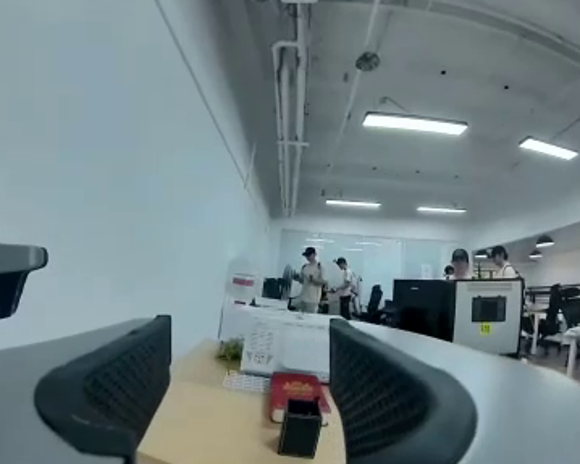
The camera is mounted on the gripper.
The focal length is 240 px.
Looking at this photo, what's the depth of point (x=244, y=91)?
Depth: 2.27 metres.

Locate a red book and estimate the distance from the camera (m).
(x=296, y=393), 0.78 metres

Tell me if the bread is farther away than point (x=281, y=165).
I can't see the bread here.

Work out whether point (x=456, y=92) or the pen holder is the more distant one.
Point (x=456, y=92) is further away.

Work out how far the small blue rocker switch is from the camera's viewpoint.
I can't find the small blue rocker switch in this picture.

